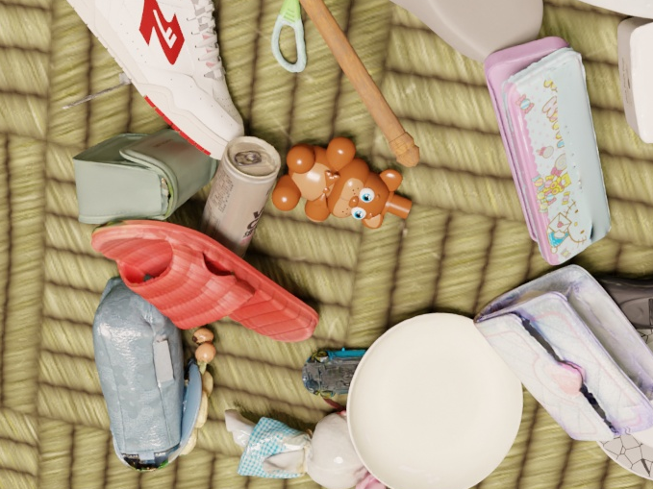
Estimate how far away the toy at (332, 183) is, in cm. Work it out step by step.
Edges: (286, 162), (412, 205)
Physical span across the line of sight ≈ 12.6 cm
Span in pixels = √((412 − 286)² + (205 − 162)²) = 133 px
Focal length ≈ 880 px
Depth = focal length × physical span / span in pixels = 880 × 12.6 / 133 = 83.4 cm
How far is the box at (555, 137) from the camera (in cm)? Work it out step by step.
Edges: (526, 42), (581, 252)
Physical span across the line of sight ≈ 18.8 cm
Span in pixels = √((581 − 526)² + (252 − 42)²) = 217 px
Depth = focal length × physical span / span in pixels = 880 × 18.8 / 217 = 76.2 cm
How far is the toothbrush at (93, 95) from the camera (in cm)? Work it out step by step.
Edges: (63, 109), (128, 77)
Physical span across the line of sight ≈ 6.4 cm
Span in pixels = √((128 − 63)² + (109 − 77)²) = 72 px
Depth = focal length × physical span / span in pixels = 880 × 6.4 / 72 = 78.2 cm
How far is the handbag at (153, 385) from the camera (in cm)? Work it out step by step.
Edges: (113, 277), (157, 469)
Physical span across the line of sight ≈ 20.2 cm
Span in pixels = √((157 − 113)² + (469 − 277)²) = 197 px
Depth = focal length × physical span / span in pixels = 880 × 20.2 / 197 = 90.2 cm
